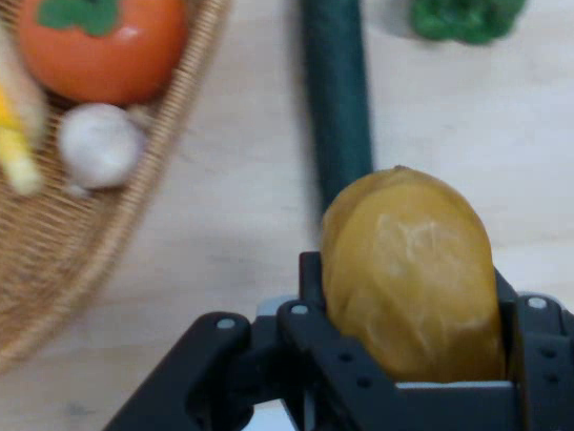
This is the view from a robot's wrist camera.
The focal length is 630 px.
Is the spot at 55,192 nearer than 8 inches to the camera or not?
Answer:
nope
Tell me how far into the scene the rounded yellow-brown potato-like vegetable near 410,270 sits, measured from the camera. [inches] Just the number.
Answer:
6.0
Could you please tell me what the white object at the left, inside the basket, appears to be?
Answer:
A garlic bulb
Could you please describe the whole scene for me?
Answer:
A black gripper is holding a rounded yellow-brown item above a pale wood-look surface. A woven basket with an orange fruit, a white bulb and other produce sits on the left. A long dark green item lies near the middle, and part of another green item is visible at the top right.
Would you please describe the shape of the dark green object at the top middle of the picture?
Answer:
It is long, straight and narrow, like a cylinder.
